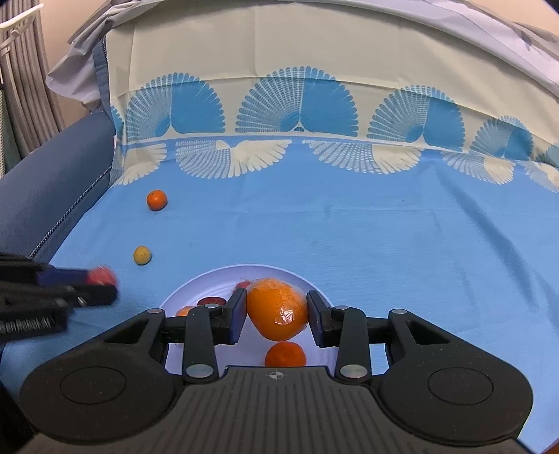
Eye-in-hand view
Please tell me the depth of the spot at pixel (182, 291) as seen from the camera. 281 mm
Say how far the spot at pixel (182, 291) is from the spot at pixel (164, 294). 45 mm
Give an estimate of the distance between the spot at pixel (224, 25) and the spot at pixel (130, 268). 534 mm
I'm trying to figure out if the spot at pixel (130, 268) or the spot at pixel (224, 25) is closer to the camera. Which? the spot at pixel (130, 268)
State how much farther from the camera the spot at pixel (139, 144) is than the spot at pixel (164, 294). 269 mm
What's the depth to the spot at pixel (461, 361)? 50 mm
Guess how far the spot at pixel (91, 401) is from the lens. 37 mm
